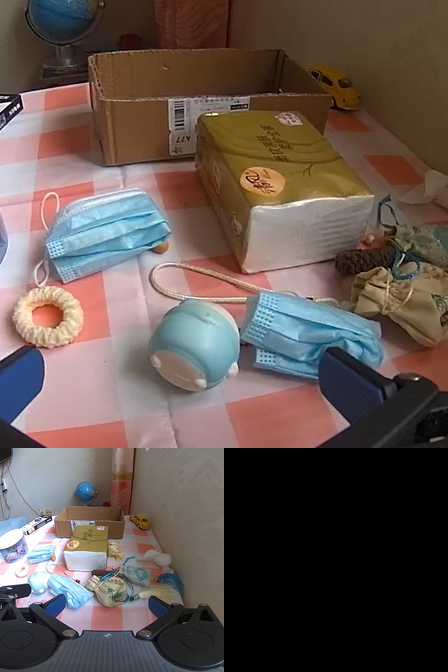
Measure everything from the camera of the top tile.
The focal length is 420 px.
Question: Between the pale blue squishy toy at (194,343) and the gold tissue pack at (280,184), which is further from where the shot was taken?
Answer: The gold tissue pack

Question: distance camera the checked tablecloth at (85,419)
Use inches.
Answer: 8.3 in

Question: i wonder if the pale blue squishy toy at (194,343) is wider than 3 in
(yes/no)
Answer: No

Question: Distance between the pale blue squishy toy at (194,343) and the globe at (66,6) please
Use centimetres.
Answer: 106.0 cm

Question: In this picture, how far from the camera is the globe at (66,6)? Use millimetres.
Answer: 947 mm

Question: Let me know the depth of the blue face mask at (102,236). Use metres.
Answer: 0.273 m

